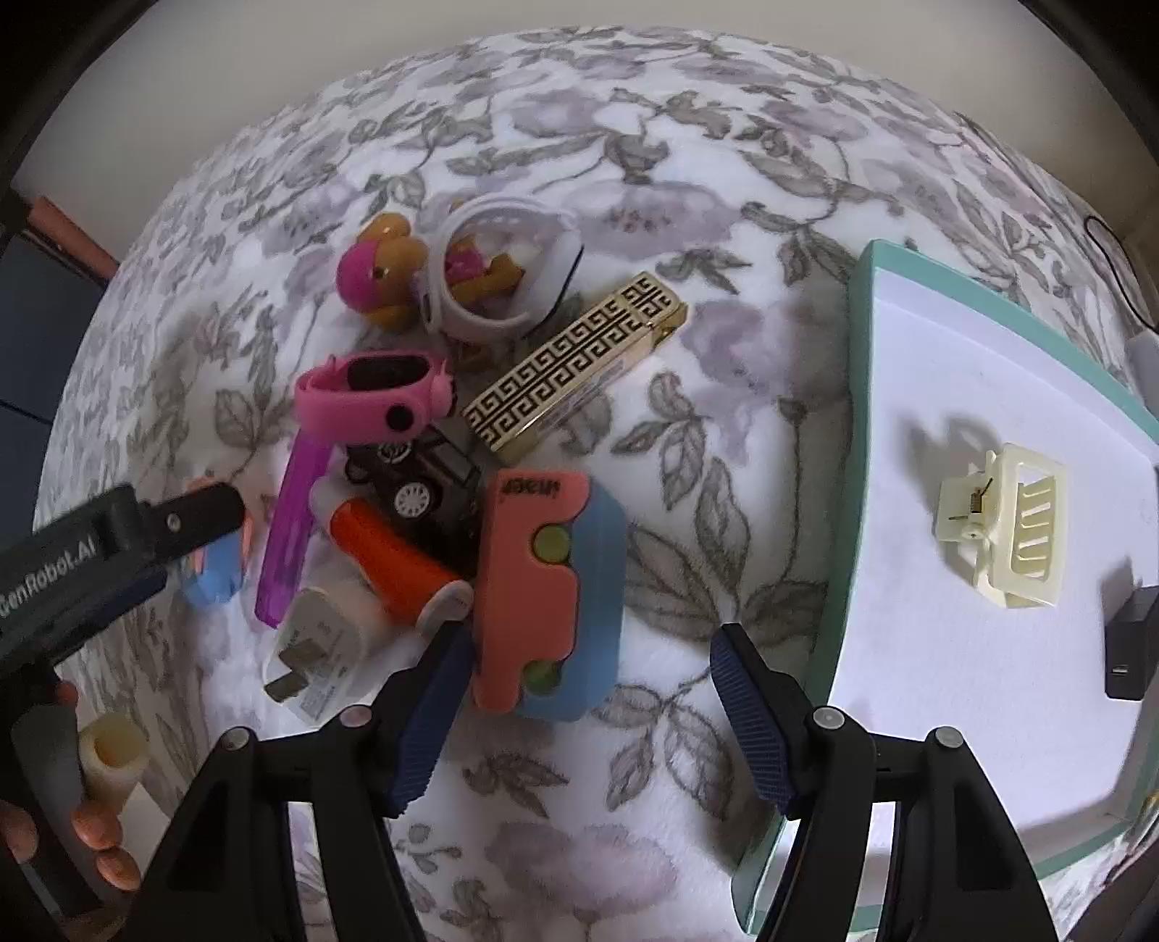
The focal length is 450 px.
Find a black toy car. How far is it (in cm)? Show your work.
Position in the image: (424, 482)
Edges: (394, 527), (468, 456)
Size in the image = sqrt((468 - 394)**2 + (527 - 456)**2) = 103 px
Physical size ~ 2.9 cm
Distance = focal length * physical size / size in the image = 450 * 2.9 / 103 = 12.7 cm
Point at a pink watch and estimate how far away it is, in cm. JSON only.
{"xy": [380, 397], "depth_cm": 11.1}
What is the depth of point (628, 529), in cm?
13.6
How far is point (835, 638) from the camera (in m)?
0.098
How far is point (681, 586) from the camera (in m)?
0.132
